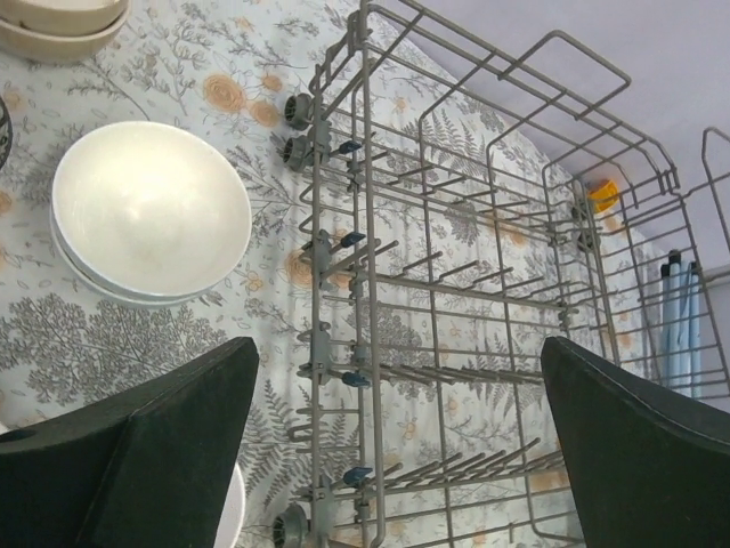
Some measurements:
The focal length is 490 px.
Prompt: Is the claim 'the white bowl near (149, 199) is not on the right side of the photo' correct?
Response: Yes

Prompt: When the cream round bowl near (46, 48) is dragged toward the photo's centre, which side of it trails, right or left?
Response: Left

